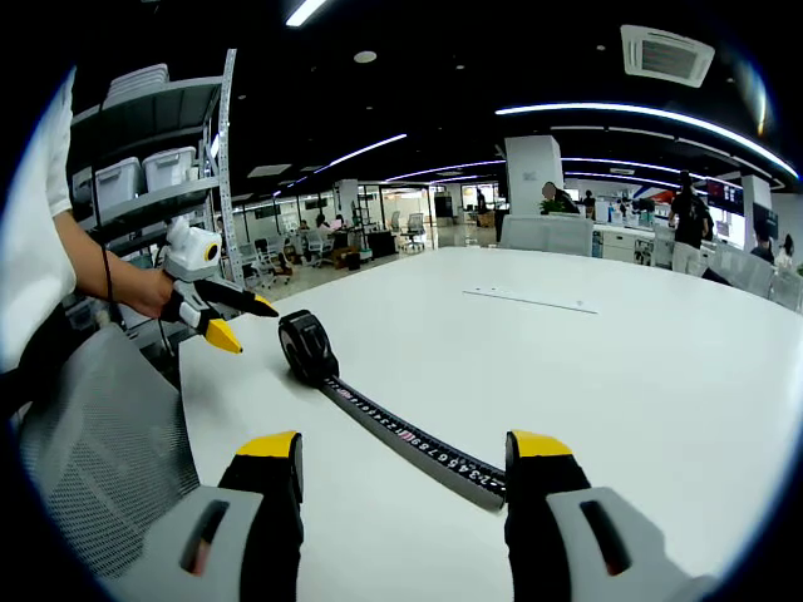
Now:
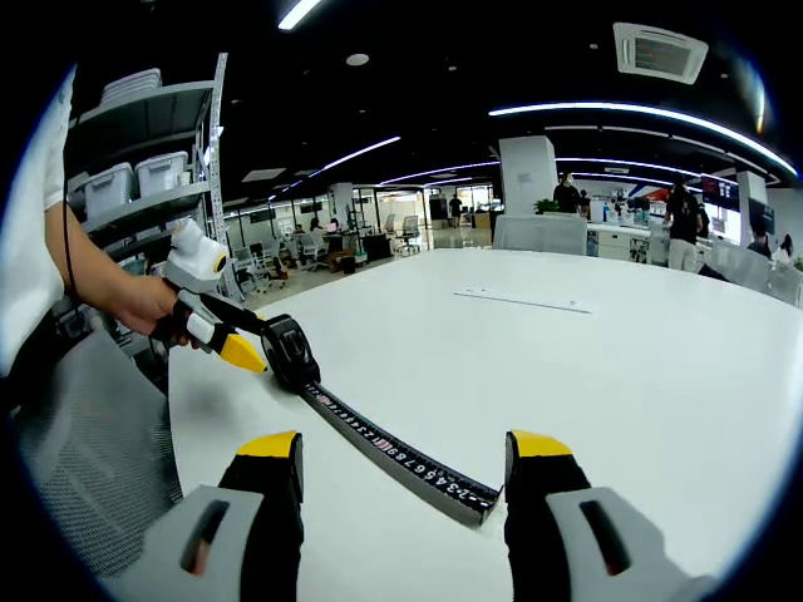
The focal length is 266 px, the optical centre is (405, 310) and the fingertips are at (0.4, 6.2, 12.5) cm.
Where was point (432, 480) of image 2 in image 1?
[455, 468]
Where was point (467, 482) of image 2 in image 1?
[488, 469]
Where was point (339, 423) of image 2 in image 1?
[360, 415]
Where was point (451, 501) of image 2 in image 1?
[473, 486]
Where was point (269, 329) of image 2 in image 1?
[289, 324]
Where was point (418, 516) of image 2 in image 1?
[435, 506]
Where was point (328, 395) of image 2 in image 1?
[348, 389]
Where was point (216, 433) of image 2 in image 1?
[232, 427]
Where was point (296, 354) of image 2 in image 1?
[317, 349]
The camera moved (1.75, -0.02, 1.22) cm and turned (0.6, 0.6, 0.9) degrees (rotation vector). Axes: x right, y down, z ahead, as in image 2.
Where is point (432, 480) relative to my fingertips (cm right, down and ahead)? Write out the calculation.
In image 1: (455, 468)
Lens distortion: too large to triangulate
Depth by eye ≈ 15.4 cm
Right of the camera ≈ 1.8 cm
Down from the camera ≈ 11.7 cm
From the fingertips = (right, down, depth) - fingertips = (1.8, 11.7, 15.4) - (0.4, 6.2, 12.5) = (1.4, 5.5, 2.9) cm
Between the fingers? no
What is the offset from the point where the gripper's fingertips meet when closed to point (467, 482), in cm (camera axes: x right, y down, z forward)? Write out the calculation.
In image 1: (488, 469)
Lens distortion: too large to triangulate
Depth by eye ≈ 14.7 cm
Right of the camera ≈ 4.1 cm
Down from the camera ≈ 11.5 cm
From the fingertips = (right, down, depth) - fingertips = (4.1, 11.5, 14.7) - (0.4, 6.2, 12.5) = (3.7, 5.3, 2.2) cm
Between the fingers? no
